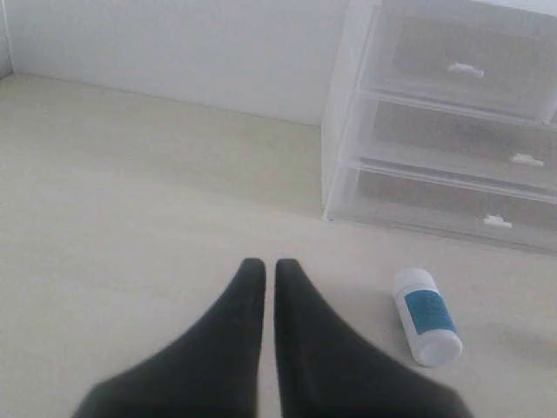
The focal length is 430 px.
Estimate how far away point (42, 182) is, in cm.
45.3
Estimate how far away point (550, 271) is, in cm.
45.7
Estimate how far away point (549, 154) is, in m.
0.412
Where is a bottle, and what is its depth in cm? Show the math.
Location: (426, 316)
Edges: (402, 326), (447, 308)
Span in the image = sqrt((447 - 402)**2 + (326 - 308)**2) = 48 px
Real span ~ 3.7 cm
Depth = focal length * real span / span in the image = 430 * 3.7 / 48 = 33.1 cm
